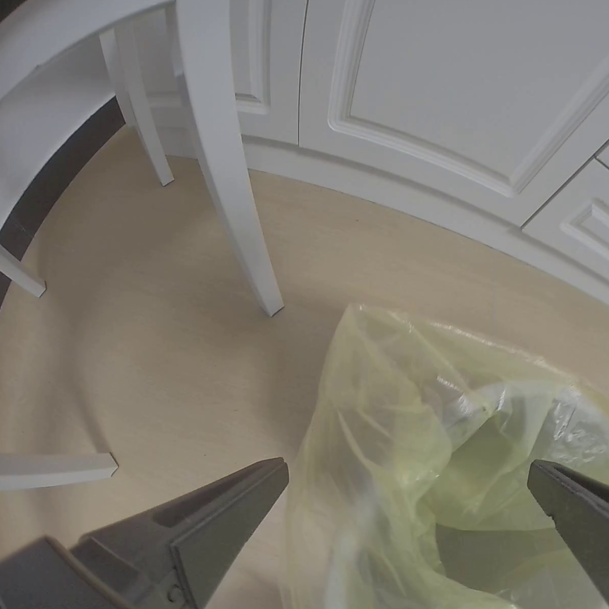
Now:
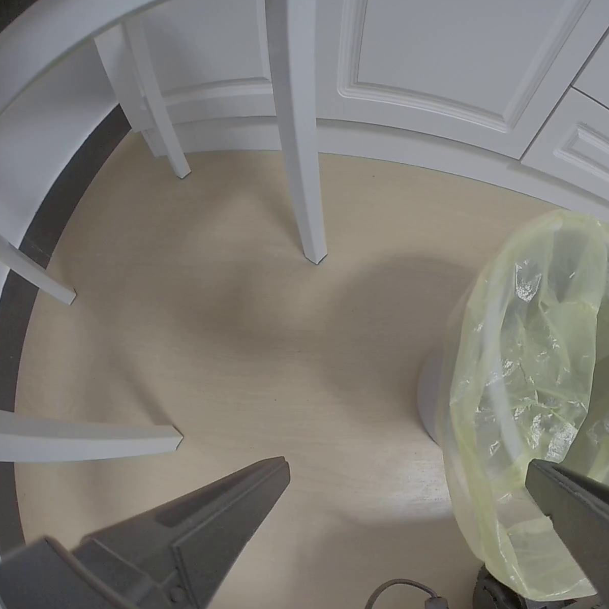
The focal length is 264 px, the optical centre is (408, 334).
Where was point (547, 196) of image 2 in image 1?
[545, 267]
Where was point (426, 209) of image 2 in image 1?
[406, 267]
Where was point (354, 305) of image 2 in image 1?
[300, 371]
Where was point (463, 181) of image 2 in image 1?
[456, 238]
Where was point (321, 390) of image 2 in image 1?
[250, 455]
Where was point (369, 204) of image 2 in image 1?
[343, 253]
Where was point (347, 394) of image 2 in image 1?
hidden
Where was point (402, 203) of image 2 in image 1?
[380, 256]
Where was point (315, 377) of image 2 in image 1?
[246, 440]
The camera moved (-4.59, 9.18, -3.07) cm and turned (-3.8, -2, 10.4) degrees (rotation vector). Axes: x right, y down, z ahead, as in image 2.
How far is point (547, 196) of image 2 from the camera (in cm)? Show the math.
Same point in image 1: (545, 267)
Lens distortion: too large to triangulate
Depth by eye: about 53.4 cm
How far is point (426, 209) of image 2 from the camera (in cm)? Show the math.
Same point in image 1: (406, 267)
Lens distortion: too large to triangulate
Depth by eye: about 46.1 cm
